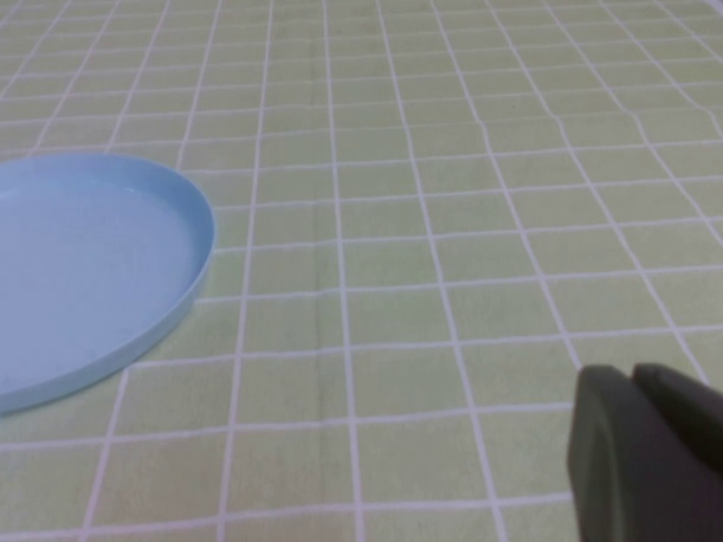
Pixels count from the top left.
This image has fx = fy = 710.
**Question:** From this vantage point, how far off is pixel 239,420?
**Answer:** 28 cm.

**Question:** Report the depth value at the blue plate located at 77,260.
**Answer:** 36 cm.

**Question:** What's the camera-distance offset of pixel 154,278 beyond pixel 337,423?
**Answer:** 7 cm.

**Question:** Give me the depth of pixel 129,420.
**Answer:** 28 cm.

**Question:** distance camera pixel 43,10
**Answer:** 64 cm.

